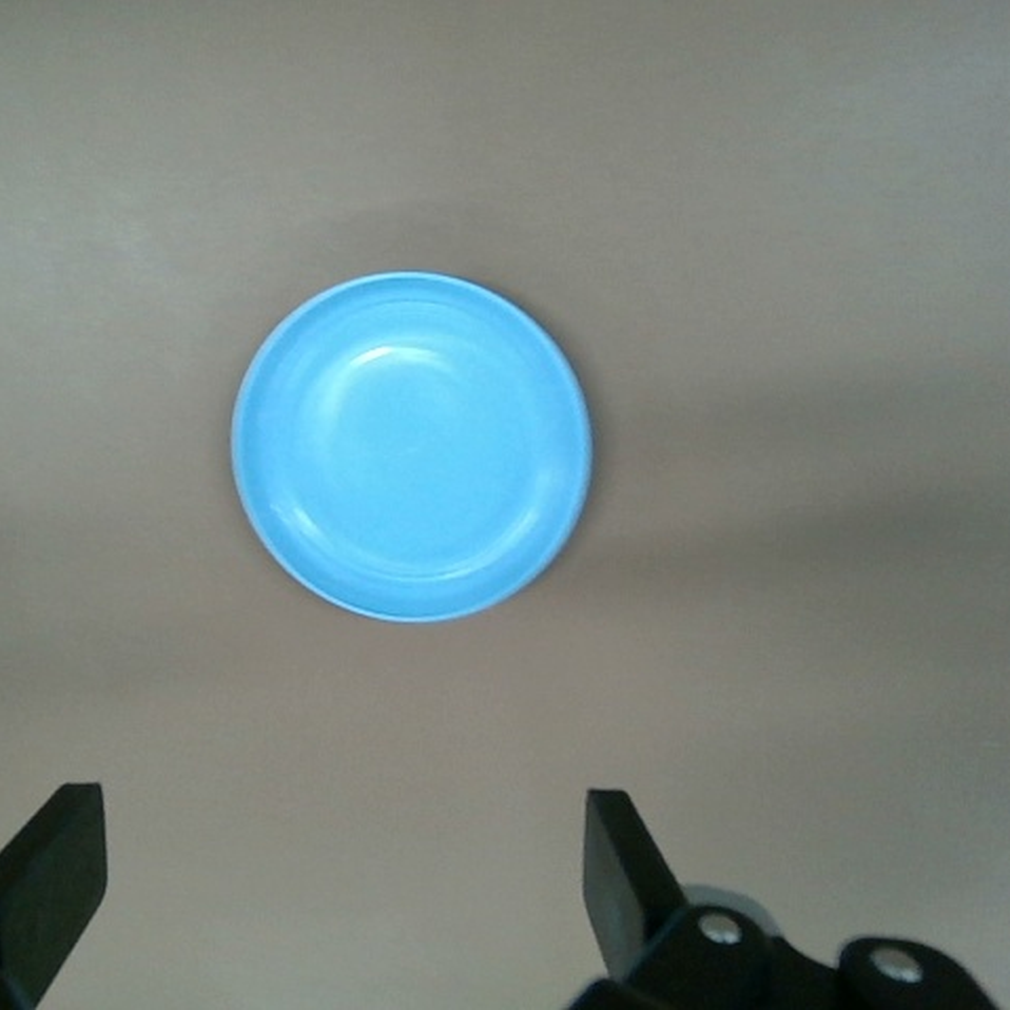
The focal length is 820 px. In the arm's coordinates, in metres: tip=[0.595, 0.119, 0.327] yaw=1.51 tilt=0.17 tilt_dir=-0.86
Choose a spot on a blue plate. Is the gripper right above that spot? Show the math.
Blue plate: at (412, 452)
Going straight down, the gripper lands at: (448, 483)
Offset right in the picture ≈ -0.021 m
Offset up in the picture ≈ 0.018 m
Picture right, in the arm's axes = (cos(yaw), sin(yaw)) = (cos(1.51), sin(1.51)) = (0.061, 0.998)
Picture up, in the arm's axes = (-sin(yaw), cos(yaw)) = (-0.998, 0.061)
Move = offset right · picture right + offset up · picture up = -0.021 · (0.061, 0.998) + 0.018 · (-0.998, 0.061) = (-0.019, -0.020) m
New position = tip + move = (0.595, 0.119) + (-0.019, -0.020) = (0.576, 0.099) m
Length of the move = √((-0.019)² + (-0.020)²) = 0.028 m
Lined up (within 0.02 m)? 0.028 ≥ 0.02, so no
